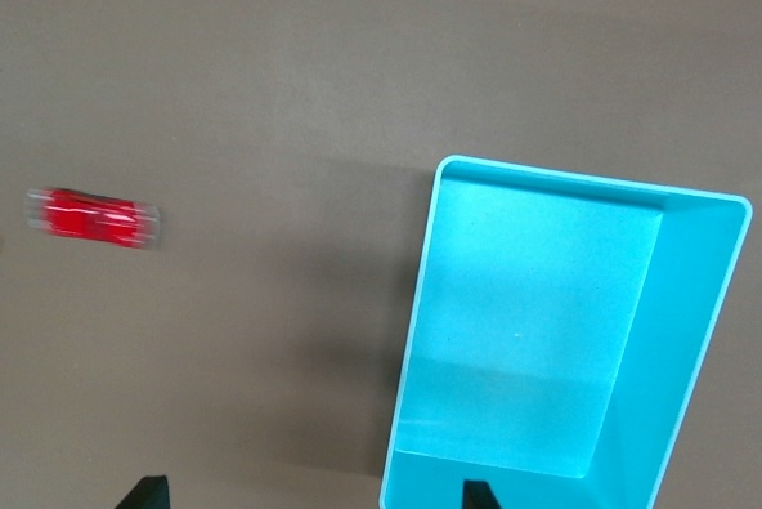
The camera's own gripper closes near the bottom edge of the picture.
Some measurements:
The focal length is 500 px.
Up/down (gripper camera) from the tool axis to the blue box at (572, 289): up
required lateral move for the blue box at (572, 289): right
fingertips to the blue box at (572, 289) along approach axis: 34.0 cm
